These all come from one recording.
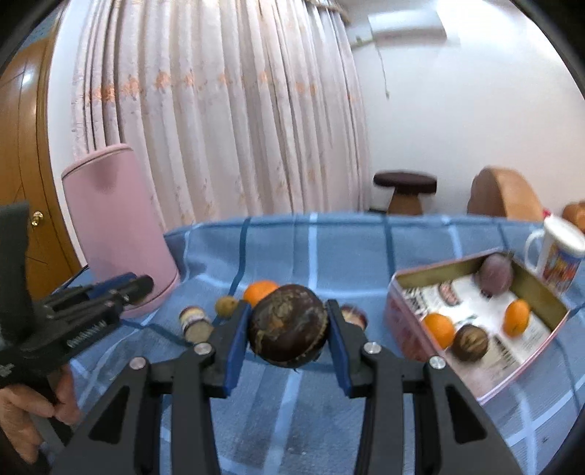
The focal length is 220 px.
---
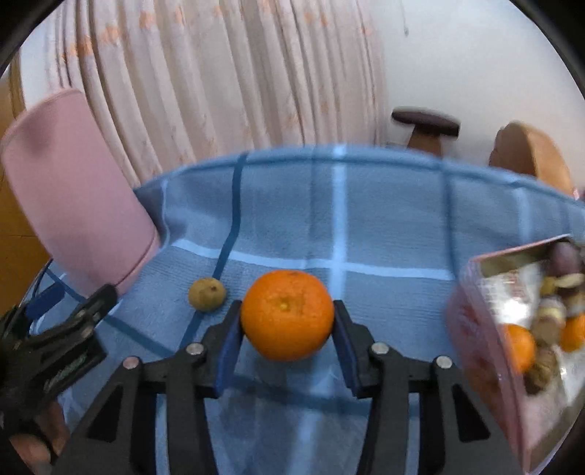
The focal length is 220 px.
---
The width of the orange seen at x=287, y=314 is 43mm.
